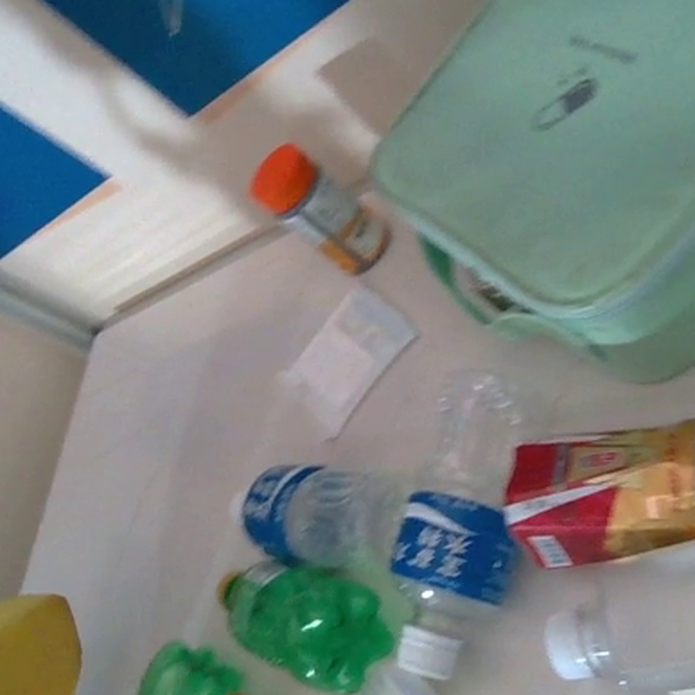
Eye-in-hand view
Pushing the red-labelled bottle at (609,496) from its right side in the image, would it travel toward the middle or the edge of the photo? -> The middle
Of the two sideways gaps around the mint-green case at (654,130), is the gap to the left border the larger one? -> Yes
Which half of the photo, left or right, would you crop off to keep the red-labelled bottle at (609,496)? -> Left
